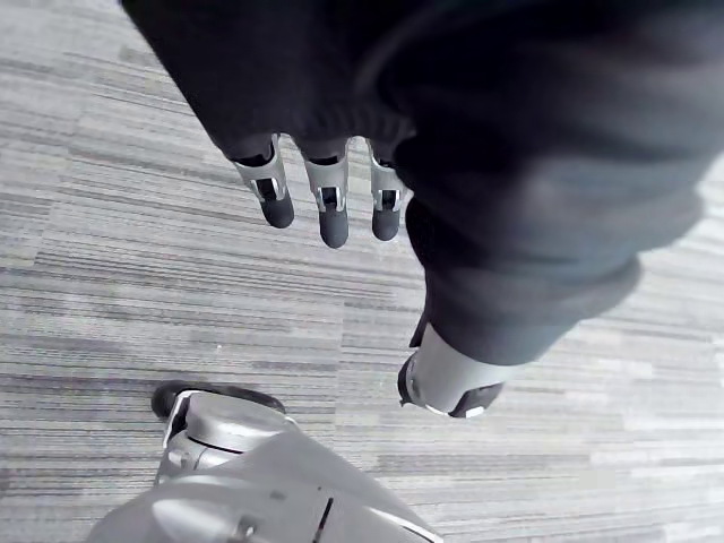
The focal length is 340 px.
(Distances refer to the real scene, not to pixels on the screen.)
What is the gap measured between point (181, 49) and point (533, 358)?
11.0 centimetres

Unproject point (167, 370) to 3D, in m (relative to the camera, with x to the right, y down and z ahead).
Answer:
(-0.301, 0.127, 0.501)

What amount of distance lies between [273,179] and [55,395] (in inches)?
20.93

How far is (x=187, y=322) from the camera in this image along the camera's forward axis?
51.6cm

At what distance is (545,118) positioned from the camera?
4.8 cm

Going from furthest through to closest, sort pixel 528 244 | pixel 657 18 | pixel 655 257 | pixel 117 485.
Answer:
pixel 655 257 → pixel 117 485 → pixel 528 244 → pixel 657 18

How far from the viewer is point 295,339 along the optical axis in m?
0.549

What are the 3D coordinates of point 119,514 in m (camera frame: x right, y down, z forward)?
(-0.160, 0.145, 0.213)

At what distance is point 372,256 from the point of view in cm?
59.4

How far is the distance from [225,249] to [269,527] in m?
0.435

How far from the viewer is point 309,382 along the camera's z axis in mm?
543

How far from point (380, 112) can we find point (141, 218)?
0.567m

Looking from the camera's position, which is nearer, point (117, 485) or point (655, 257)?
point (117, 485)

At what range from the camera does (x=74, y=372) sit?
0.466 m

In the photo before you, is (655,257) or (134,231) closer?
(134,231)

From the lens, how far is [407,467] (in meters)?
0.562

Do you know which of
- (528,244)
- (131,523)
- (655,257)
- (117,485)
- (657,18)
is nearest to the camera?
(657,18)

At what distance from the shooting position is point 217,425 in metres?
0.372

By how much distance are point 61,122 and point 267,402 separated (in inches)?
20.63

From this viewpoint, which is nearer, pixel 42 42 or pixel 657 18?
pixel 657 18

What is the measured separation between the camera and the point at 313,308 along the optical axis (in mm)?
565

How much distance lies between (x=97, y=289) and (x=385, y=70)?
0.581 m

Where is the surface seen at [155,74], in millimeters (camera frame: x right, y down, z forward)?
(-355, -347, 552)
